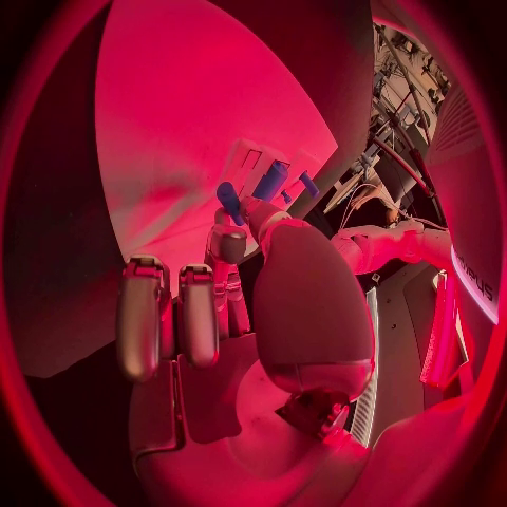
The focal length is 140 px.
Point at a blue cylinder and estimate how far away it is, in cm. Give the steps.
Pixel: (275, 176)
Opposite edges: (263, 176), (279, 187)
Size in pixels = √((279 − 263)² + (187 − 176)²) = 19 px
Actual size ≈ 2.0 cm
Depth = focal length × actual size / size in pixels = 140 × 2.0 / 19 = 14.7 cm
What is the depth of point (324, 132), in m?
0.184
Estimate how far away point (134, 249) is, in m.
0.117
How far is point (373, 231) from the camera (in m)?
0.325
